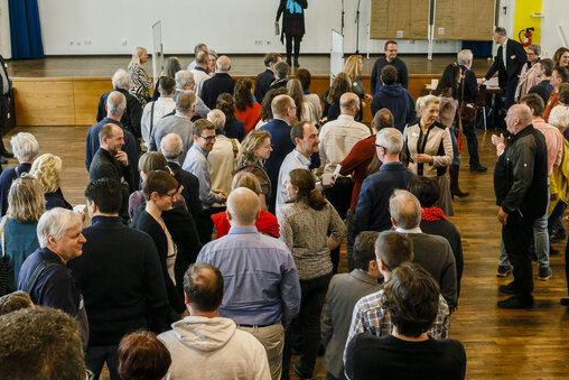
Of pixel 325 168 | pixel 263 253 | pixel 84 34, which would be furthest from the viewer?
pixel 84 34

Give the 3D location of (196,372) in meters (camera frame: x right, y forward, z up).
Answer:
(-0.33, 2.87, -0.68)

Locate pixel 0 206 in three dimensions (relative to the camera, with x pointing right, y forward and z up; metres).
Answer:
(-2.01, 5.42, -0.12)

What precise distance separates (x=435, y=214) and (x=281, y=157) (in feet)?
6.24

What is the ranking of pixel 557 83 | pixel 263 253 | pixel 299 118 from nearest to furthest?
pixel 263 253 → pixel 299 118 → pixel 557 83

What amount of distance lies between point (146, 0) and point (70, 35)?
1.63 meters

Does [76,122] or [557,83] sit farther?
[76,122]

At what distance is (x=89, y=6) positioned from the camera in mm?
14497

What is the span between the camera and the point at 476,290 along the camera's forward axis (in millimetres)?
6394

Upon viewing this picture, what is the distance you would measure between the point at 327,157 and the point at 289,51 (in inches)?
320

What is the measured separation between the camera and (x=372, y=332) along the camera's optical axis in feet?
10.2

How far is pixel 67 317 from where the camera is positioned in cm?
136

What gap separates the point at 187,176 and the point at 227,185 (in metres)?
0.80

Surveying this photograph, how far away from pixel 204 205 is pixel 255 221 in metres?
1.55

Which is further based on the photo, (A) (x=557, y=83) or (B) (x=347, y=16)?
(B) (x=347, y=16)

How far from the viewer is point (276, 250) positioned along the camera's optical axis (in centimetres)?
376

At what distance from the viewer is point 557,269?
6.88m

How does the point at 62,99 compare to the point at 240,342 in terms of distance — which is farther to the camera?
the point at 62,99

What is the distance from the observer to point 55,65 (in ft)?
45.1

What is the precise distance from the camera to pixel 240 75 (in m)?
12.7

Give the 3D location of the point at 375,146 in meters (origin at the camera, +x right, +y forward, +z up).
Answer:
(0.63, 5.35, 0.30)

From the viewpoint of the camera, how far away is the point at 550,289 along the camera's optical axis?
6.46 m

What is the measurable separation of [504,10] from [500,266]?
8.68 m
